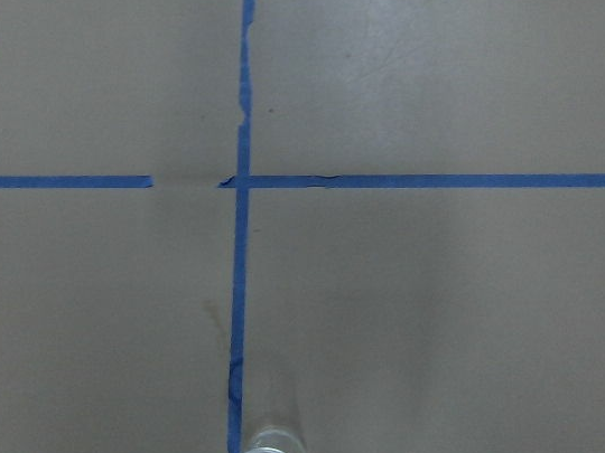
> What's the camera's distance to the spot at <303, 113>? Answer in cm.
40.1
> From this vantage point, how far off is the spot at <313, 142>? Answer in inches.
15.6
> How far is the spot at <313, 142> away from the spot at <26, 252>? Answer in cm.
23.8
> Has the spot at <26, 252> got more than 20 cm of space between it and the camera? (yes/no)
Yes
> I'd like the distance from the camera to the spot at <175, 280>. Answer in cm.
38.8
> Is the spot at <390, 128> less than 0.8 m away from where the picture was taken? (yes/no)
Yes
